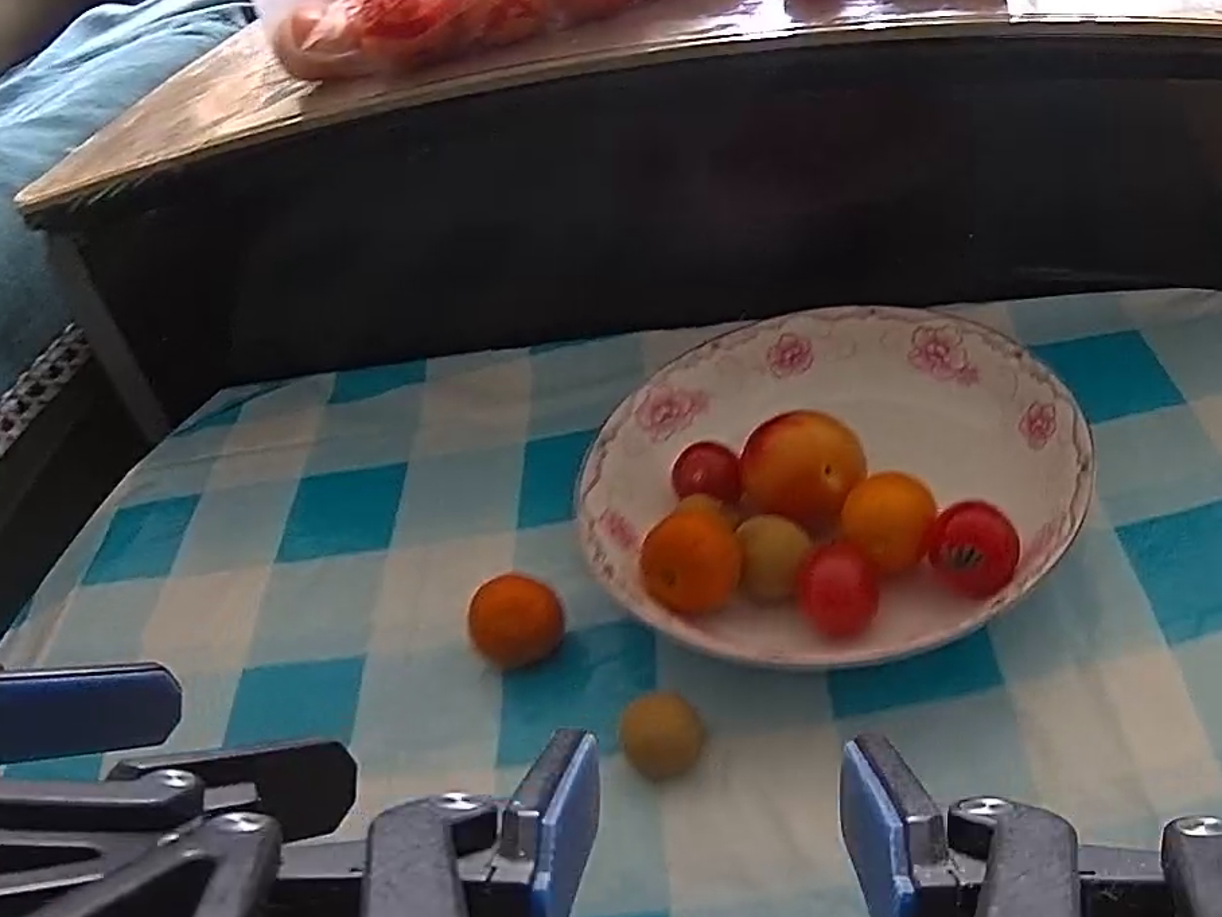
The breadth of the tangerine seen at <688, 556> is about 33 millimetres.
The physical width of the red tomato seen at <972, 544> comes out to 30 millimetres.
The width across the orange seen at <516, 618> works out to 33 millimetres.
